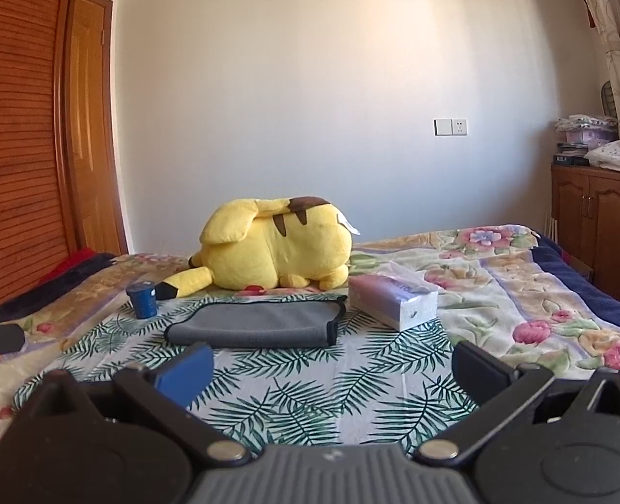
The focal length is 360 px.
The depth of point (213, 291) is 86 cm.
The distance between the lens and point (221, 175) is 190 cm.
Of point (463, 23) and point (121, 287), the more remote from the camera is point (463, 23).
As far as I can tell, point (286, 69) is 171 cm from the camera.
Measured point to point, point (498, 130) and point (121, 287) are 180 cm apart.
Point (498, 130) is at a depth of 162 cm.
Straight-line distance, point (213, 291) to point (221, 175): 118 cm.
